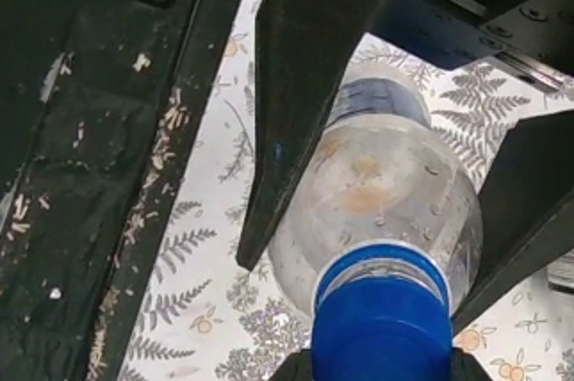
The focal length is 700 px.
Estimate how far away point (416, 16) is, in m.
0.179
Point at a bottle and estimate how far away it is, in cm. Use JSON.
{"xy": [377, 244], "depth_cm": 16.1}
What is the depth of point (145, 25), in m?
0.434
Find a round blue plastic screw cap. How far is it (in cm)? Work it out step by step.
Location: (380, 333)
Edge pixels: (312, 346), (451, 346)
Apparent size = 451 − 312 = 139 px
Physical size ≈ 2.8 cm
Depth = focal length × physical size / apparent size = 700 × 2.8 / 139 = 14.1 cm
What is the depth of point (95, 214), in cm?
41.5
